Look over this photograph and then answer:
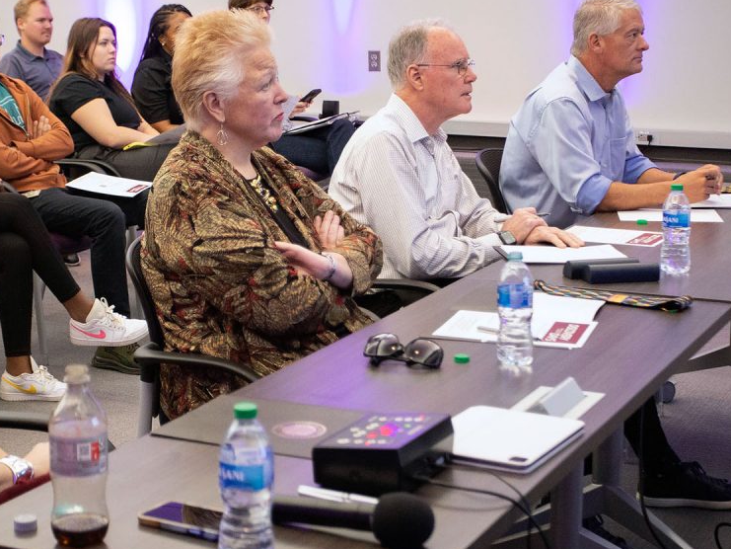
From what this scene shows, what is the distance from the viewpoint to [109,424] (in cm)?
407

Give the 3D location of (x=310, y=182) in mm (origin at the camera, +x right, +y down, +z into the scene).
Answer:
(-135, -225, 3068)

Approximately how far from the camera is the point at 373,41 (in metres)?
7.75

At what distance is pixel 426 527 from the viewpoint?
4.89 ft

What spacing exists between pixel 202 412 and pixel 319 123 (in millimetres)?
4259

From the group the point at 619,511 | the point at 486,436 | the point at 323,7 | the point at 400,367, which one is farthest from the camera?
the point at 323,7

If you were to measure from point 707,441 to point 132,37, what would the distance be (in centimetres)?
538

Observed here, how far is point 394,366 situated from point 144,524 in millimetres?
825

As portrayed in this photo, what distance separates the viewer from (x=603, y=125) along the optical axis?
4.44m

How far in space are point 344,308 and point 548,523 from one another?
0.68 meters

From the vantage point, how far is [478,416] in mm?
1986

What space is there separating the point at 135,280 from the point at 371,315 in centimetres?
62

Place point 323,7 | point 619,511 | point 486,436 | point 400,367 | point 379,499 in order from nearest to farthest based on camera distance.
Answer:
point 379,499
point 486,436
point 400,367
point 619,511
point 323,7

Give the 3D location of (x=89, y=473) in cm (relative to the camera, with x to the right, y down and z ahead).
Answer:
(-35, 25, 159)

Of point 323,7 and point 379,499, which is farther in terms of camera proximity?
point 323,7

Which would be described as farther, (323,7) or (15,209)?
(323,7)

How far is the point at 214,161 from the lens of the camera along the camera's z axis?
8.87ft

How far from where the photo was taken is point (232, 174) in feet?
8.98

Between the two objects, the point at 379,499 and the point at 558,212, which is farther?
the point at 558,212

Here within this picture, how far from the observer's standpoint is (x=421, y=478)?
1.70 metres

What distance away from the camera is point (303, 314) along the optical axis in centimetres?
263

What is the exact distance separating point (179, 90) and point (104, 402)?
1874mm

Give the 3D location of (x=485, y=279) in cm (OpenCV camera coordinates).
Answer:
(29, 1, 311)
